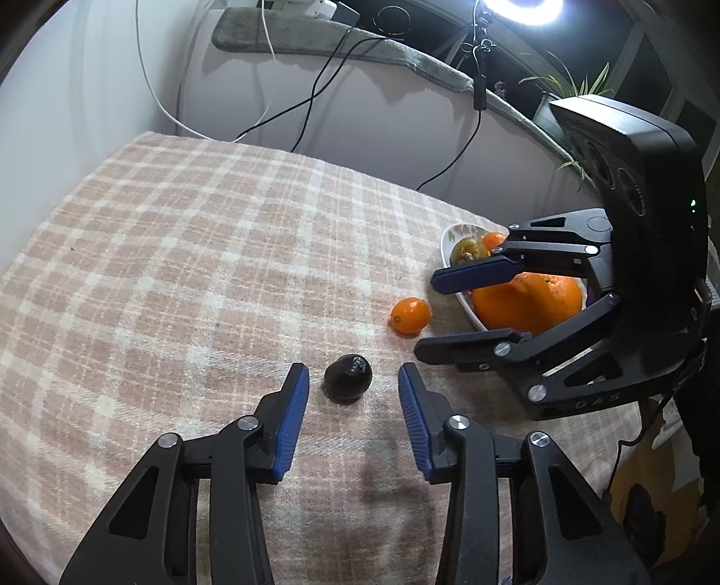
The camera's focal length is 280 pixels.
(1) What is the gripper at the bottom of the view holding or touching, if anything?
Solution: It doesn't appear to be holding anything yet.
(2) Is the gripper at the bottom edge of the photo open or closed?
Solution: It is open, with a gap between its two fingers.
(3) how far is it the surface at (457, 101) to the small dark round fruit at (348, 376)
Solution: 48.5 cm
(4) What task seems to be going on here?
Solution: Picking up small fruit, perhaps to put in a bowl
